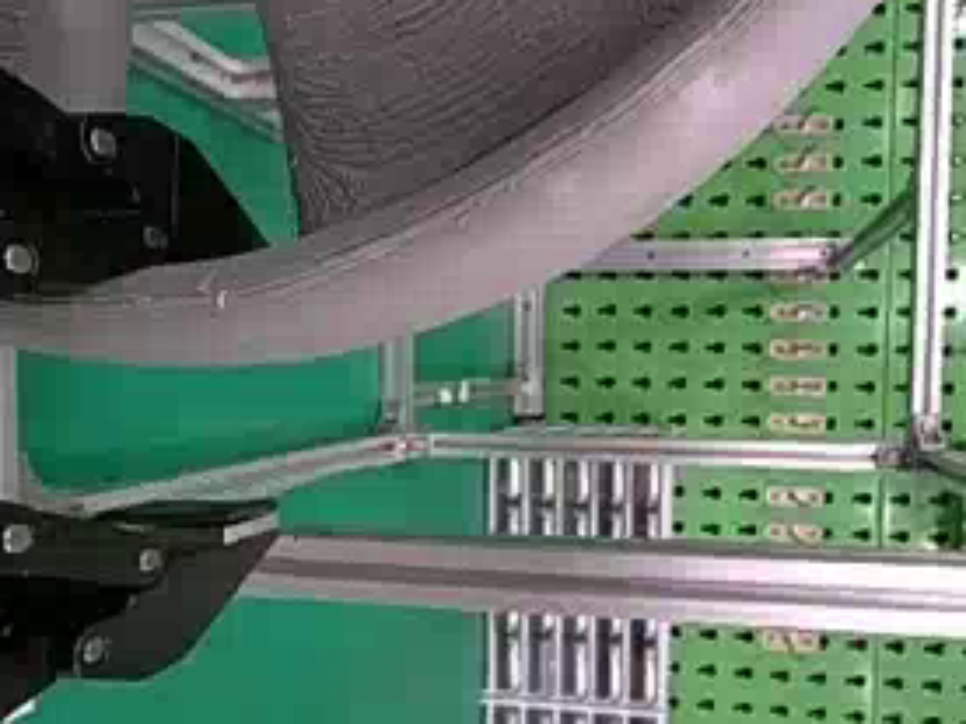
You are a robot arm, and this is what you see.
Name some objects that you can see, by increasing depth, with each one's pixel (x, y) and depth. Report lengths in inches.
1. aluminum frame: [243, 89], 15.6 in
2. aluminum frame: [397, 362], 24.5 in
3. aluminum frame: [467, 389], 31.2 in

